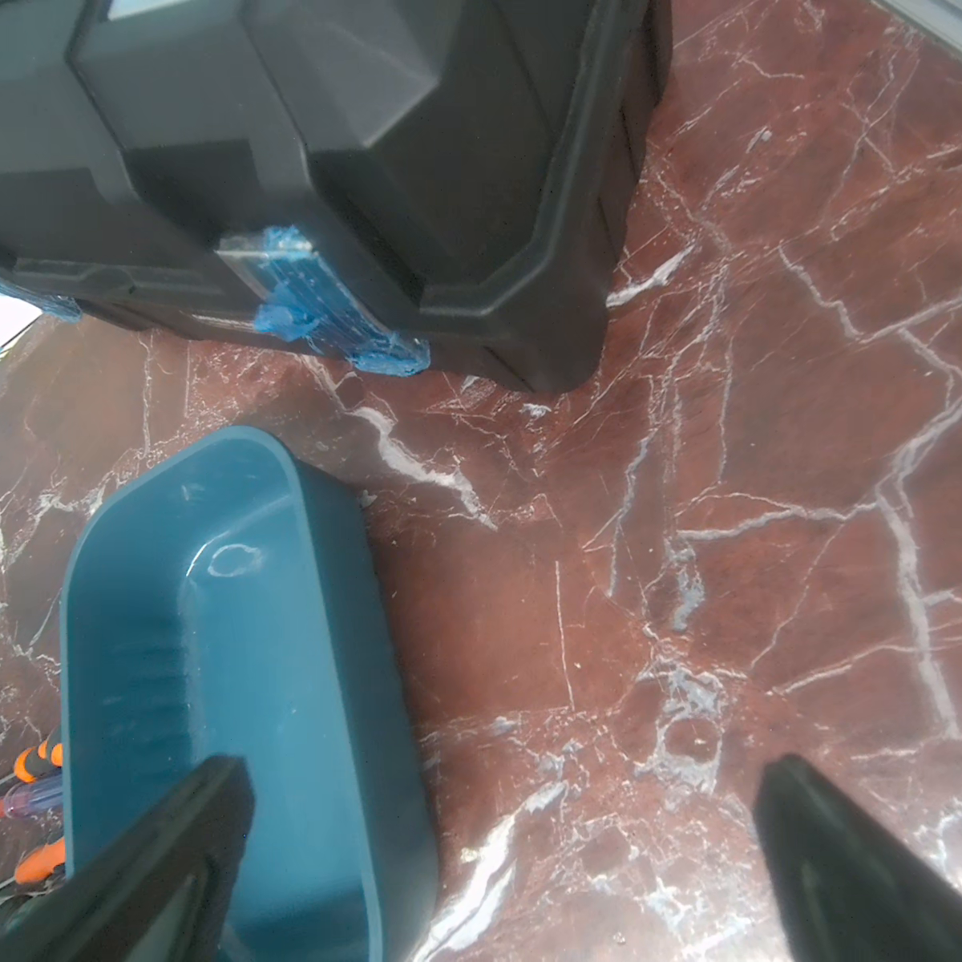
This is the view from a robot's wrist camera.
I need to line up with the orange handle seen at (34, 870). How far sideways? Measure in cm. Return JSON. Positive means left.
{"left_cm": 28.4}
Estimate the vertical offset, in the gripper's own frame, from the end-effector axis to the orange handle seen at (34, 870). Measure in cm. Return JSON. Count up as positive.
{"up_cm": -25.8}
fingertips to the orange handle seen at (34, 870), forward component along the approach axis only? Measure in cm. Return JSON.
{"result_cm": 12.8}
